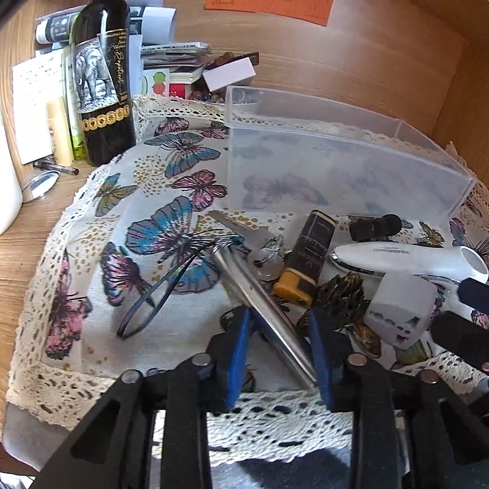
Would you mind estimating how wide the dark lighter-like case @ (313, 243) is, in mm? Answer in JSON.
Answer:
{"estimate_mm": 22}
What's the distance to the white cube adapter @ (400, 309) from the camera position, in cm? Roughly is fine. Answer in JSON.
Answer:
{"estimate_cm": 11}
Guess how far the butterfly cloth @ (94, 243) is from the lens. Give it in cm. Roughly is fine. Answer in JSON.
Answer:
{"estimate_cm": 12}
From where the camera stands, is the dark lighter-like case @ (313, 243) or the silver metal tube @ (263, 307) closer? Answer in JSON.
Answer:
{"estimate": "silver metal tube"}
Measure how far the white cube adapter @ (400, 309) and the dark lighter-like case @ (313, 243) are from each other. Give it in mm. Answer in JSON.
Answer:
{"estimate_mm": 71}
